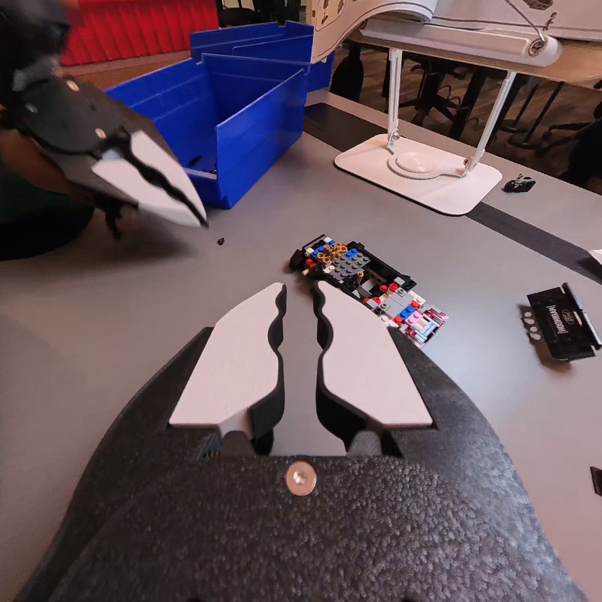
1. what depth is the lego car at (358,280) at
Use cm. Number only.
24.3
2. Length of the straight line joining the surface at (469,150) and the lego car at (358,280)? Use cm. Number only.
40.2
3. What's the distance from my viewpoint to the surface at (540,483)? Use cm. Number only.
16.4
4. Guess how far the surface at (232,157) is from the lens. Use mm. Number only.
304
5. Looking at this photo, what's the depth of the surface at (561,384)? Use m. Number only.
0.202
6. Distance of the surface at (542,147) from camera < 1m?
No.
